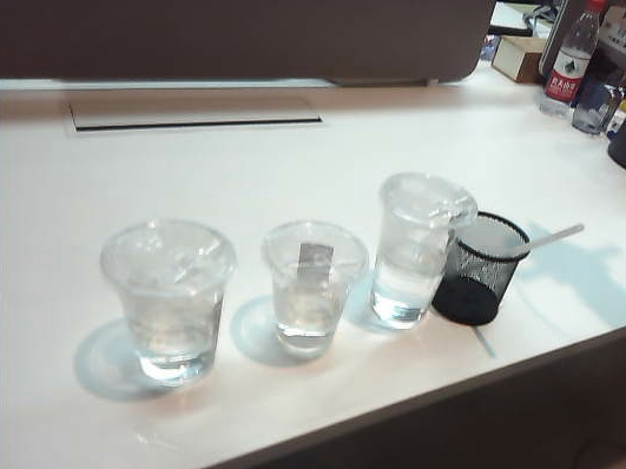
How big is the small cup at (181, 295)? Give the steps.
True size ≈ 13.8 cm
Endpoints: (152, 221), (210, 368)
Size in the image = √((210 − 152)² + (368 − 221)²) = 158 px
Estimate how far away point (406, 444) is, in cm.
132.6
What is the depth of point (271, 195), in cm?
72.3
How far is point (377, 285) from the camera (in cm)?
54.6
